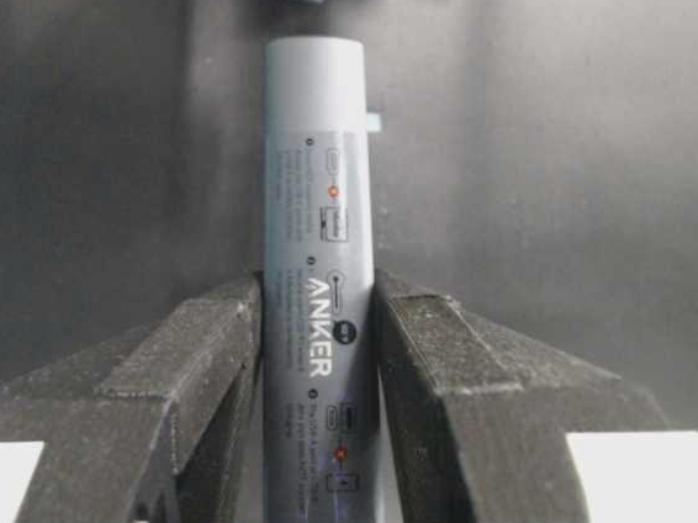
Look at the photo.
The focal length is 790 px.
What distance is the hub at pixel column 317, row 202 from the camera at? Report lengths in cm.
15.0 cm
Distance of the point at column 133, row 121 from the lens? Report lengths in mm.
207 mm
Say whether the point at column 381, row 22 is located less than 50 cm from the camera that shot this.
yes
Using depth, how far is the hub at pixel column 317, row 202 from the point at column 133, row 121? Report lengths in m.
0.081 m
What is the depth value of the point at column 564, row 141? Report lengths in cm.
22.8 cm
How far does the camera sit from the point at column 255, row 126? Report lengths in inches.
8.4 in
